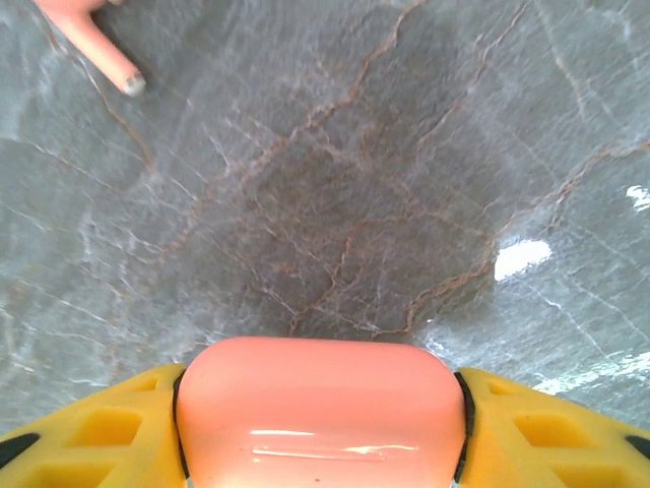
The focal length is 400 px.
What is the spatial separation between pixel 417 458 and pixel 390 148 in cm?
6.4

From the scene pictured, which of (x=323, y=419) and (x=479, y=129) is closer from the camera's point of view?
(x=323, y=419)

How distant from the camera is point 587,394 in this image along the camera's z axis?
112 mm

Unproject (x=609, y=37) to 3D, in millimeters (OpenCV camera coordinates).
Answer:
(56, -41, 79)

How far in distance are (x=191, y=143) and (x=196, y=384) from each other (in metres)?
0.058

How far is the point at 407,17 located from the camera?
0.268 ft

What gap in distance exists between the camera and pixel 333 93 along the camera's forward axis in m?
0.089

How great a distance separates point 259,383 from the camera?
7.0cm

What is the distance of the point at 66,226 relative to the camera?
0.112m

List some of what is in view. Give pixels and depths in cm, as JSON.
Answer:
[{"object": "salmon charging case", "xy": [320, 412], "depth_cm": 6.7}, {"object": "grey marbled table", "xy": [335, 183], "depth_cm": 9.7}]

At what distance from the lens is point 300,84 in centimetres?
9.0

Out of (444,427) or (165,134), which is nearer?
(444,427)

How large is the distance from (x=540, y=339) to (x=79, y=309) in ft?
0.447

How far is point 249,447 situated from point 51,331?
98 millimetres

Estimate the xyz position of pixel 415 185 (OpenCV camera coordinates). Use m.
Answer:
(0.021, -0.013, 0.095)

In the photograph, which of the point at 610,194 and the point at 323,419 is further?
the point at 610,194

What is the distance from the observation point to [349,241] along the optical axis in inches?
4.04

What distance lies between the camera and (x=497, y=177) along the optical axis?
0.092 meters
